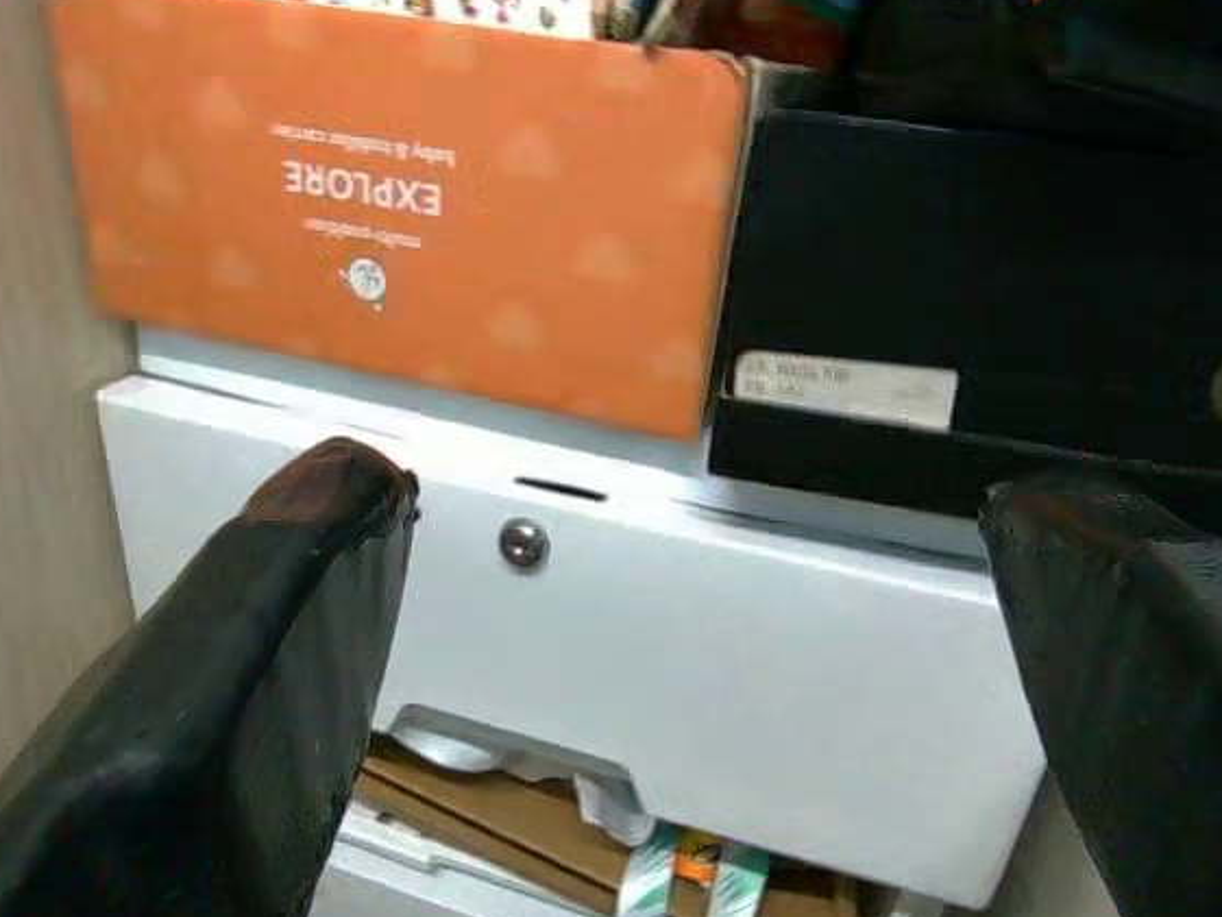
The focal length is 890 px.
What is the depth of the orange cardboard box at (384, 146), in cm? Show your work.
True size ≈ 13.2 cm
Opposite edges: (353, 364), (402, 21)
Apparent size = √((402 - 353)² + (364 - 21)²) = 346 px
Depth = focal length × true size / apparent size = 890 × 13.2 / 346 = 34.0 cm
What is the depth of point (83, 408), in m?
0.411
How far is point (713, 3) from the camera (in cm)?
30.0
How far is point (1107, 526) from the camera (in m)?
0.078
